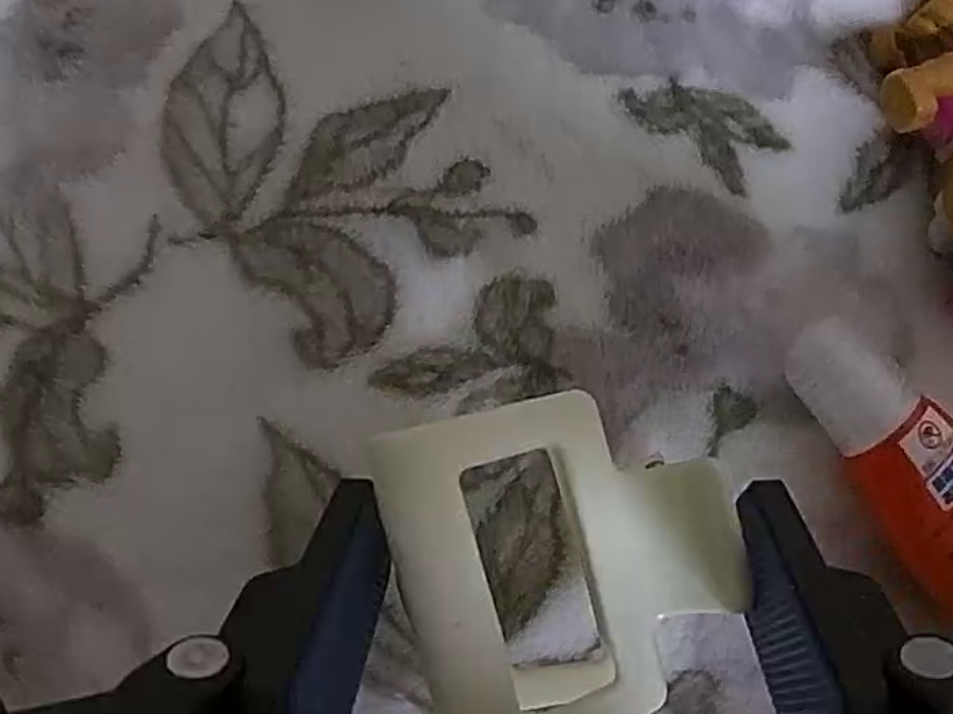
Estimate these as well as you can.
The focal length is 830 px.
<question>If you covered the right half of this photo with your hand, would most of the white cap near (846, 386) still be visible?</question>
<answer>no</answer>
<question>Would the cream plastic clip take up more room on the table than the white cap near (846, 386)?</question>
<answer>yes</answer>
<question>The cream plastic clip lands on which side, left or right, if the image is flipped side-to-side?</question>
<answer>left</answer>
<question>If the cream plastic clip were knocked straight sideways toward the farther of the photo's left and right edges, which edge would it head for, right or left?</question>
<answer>left</answer>
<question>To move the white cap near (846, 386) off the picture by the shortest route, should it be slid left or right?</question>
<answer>right</answer>
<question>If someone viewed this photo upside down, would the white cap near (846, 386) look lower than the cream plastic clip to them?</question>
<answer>yes</answer>
